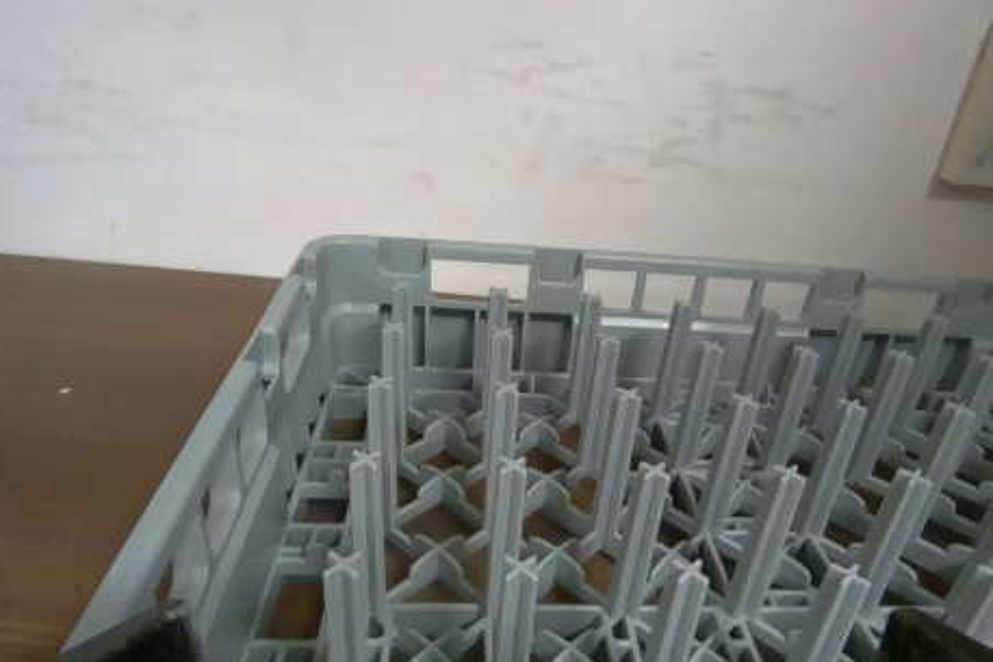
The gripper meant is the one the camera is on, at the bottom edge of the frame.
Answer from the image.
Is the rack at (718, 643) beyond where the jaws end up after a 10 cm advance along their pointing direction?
Yes
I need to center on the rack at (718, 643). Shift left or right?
Right
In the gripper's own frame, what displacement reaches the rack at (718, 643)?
Right 7.6 cm, down 15.2 cm, forward 15.2 cm
